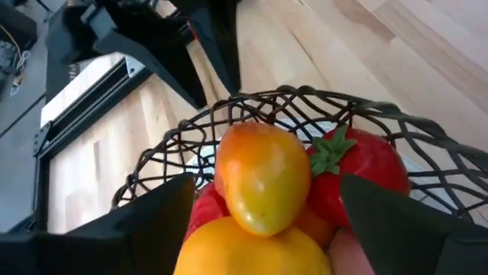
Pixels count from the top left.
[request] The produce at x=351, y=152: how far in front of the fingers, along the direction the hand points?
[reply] About 4.4 cm along the axis.
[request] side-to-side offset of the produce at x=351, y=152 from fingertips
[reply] Close to 5.5 cm right.
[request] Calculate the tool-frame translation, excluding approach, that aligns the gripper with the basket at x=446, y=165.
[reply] The gripper should go 17.3 cm right and 4.2 cm down.
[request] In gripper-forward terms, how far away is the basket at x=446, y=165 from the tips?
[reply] I'd say 10.7 cm.
